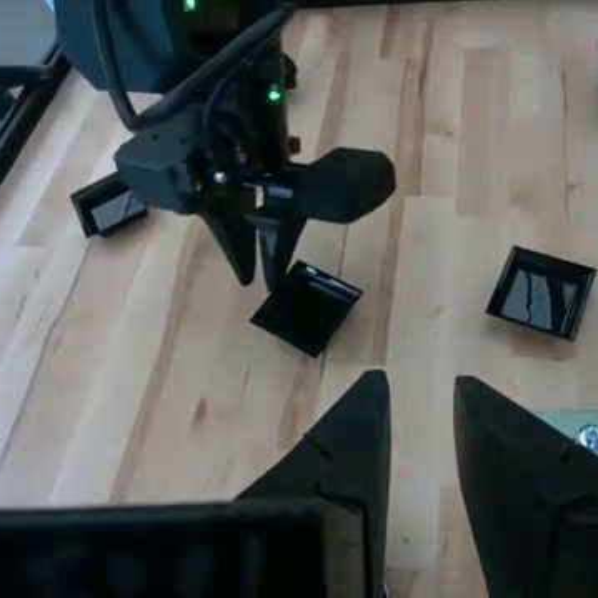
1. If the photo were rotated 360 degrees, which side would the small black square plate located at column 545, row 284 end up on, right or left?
right
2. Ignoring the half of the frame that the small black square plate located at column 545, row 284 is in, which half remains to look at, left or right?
left
